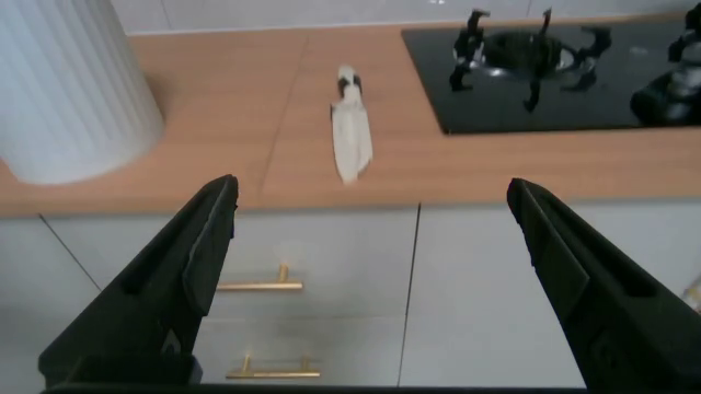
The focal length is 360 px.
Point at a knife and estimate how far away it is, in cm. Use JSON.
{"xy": [351, 125], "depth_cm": 40.0}
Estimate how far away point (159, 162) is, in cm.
37.6
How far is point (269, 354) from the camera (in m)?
0.57
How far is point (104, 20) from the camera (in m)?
0.33
